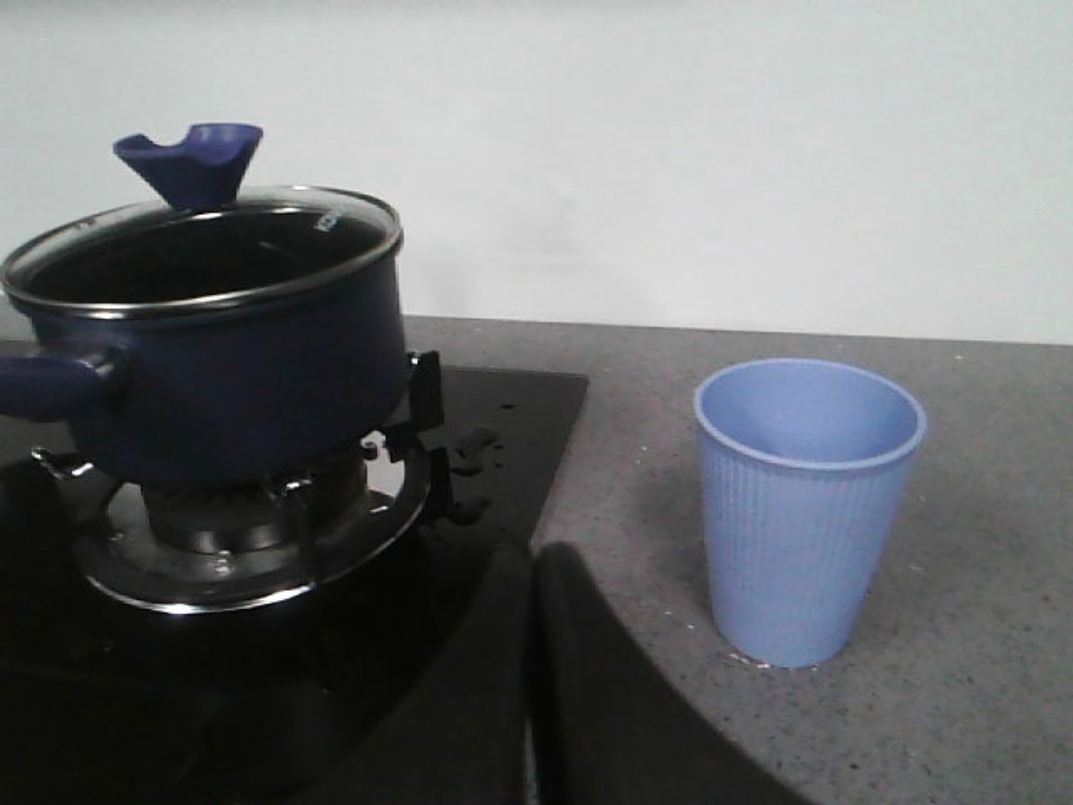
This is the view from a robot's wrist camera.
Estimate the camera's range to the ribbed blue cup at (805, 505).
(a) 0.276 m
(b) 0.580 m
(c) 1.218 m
a
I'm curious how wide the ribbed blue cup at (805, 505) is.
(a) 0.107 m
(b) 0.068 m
b
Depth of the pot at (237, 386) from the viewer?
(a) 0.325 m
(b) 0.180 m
a
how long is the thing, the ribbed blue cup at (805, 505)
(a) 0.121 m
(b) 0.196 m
a
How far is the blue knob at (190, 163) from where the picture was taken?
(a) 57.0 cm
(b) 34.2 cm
b
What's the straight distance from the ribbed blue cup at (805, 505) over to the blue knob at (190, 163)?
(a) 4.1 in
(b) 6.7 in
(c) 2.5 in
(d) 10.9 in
d
